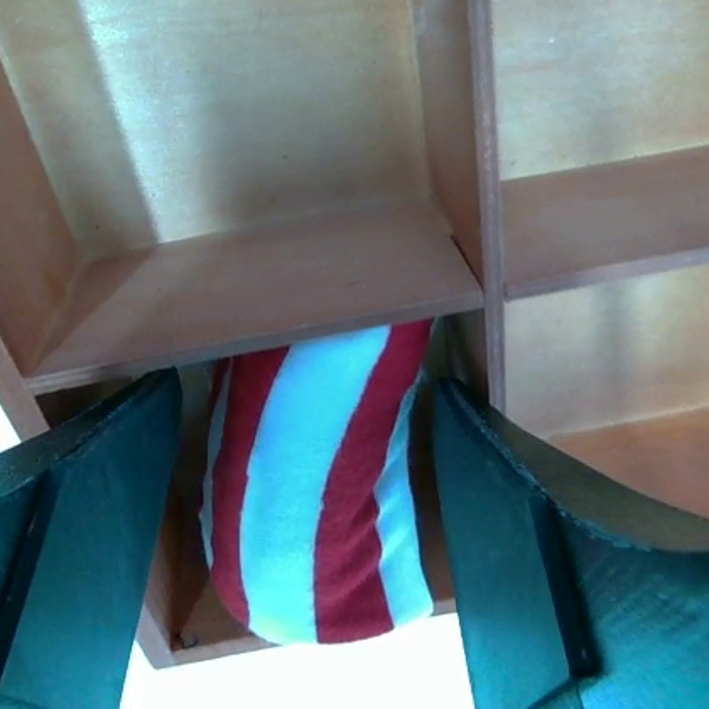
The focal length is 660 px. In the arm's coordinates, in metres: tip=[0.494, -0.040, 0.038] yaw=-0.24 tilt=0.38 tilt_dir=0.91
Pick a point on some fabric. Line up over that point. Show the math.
Fabric: pixel (308, 507)
Where the gripper would land: (303, 386)
Gap right in the picture: about -0.002 m
Gap up in the picture: about -0.014 m
Picture right, in the arm's axes = (cos(yaw), sin(yaw)) = (cos(-0.24), sin(-0.24)) = (0.971, -0.238)
Picture up, in the arm's axes = (-sin(yaw), cos(yaw)) = (0.238, 0.971)
Move = gap right * picture right + gap up * picture up = -0.002 * (0.971, -0.238) + (-0.014) * (0.238, 0.971) = (-0.005, -0.013) m
Target = tip + move = (0.494, -0.040) + (-0.005, -0.013) = (0.489, -0.053) m
Distance to move = sqrt((-0.005)^2 + (-0.013)^2) = 0.014 m
Lined up before the move (within 0.02 m)? 0.014 < 0.02, so yes
